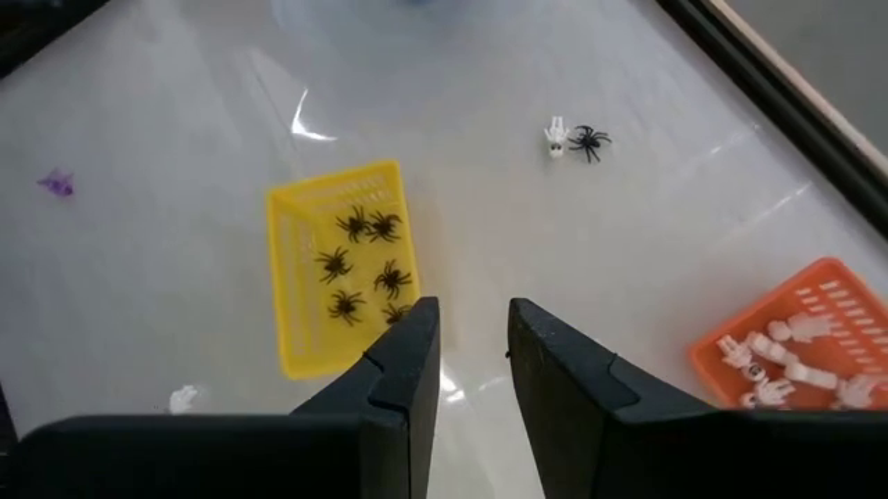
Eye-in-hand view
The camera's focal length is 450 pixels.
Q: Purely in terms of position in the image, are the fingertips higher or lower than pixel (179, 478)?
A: Higher.
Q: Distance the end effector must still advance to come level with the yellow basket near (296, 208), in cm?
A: Approximately 27.3 centimeters.
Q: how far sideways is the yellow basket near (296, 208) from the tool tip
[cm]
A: Left 13.3 centimeters.
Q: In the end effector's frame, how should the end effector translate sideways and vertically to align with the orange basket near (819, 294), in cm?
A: Right 24.6 centimeters, down 8.1 centimeters.
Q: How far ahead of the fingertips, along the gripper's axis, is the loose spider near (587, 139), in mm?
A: Approximately 287 millimeters.
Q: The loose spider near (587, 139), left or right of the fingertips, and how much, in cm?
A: Right 11.1 centimeters.
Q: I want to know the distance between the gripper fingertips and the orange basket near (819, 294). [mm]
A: Approximately 314 millimeters.
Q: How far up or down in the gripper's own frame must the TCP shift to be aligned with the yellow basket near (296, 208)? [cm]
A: Down 4.7 centimeters.
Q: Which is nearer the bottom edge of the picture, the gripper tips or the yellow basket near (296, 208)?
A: The gripper tips.
